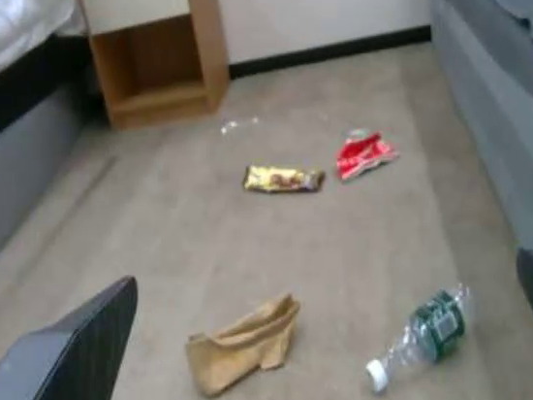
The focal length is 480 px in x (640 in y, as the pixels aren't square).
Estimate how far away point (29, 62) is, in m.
1.46
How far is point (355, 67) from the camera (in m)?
1.81
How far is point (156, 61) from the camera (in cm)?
197.7
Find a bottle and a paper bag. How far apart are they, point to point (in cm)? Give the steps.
Bottle: pixel (424, 336), depth ≈ 66.9 cm
Paper bag: pixel (244, 345), depth ≈ 74.7 cm
Gap across the image ≈ 26.0 cm
Depth gap = 74.7 - 66.9 = 7.8 cm
Straight-line distance = √(gap across the image² + depth gap²) = √(26.0² + 7.8²) = 27.1 cm
